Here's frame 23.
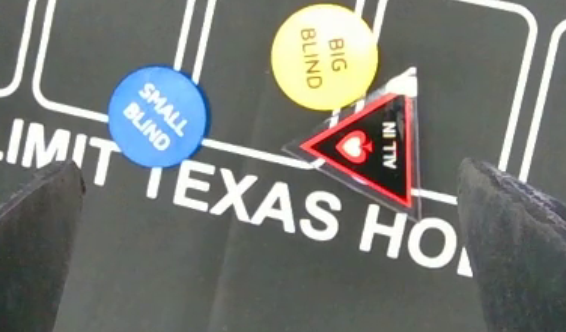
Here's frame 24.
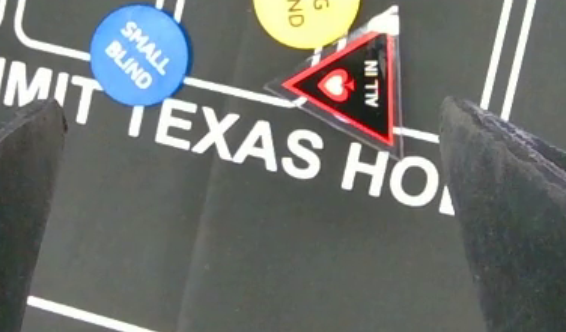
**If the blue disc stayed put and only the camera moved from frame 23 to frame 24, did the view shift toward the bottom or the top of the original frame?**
the bottom

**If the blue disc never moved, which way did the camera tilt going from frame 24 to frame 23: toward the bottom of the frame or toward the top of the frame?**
toward the top of the frame

